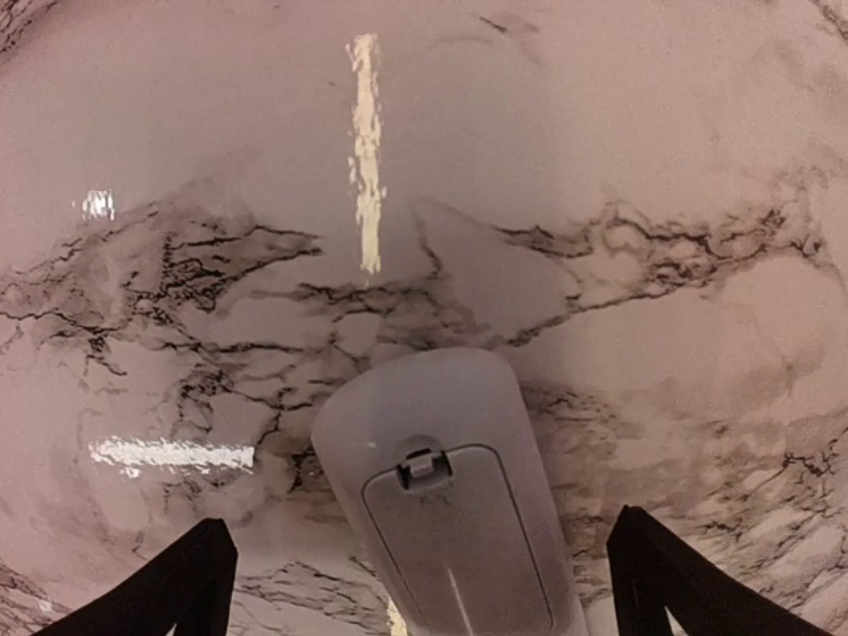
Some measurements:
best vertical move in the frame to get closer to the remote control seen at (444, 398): up
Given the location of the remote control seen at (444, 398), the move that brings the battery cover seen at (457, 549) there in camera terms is 0.3 centimetres to the left, 3.4 centimetres up and 0.0 centimetres forward.
